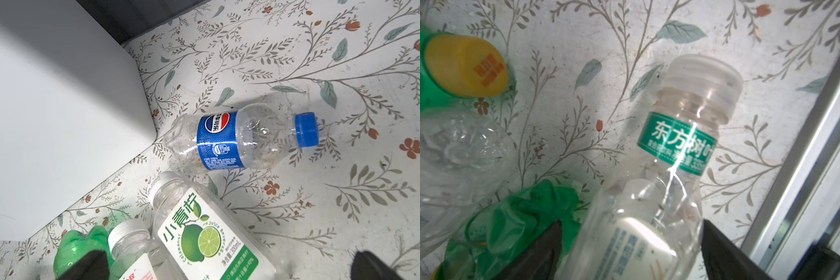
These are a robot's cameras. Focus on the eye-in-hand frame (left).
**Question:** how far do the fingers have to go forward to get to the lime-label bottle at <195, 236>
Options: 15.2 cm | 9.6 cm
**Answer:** 9.6 cm

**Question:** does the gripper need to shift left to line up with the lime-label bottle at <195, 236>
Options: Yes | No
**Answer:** Yes

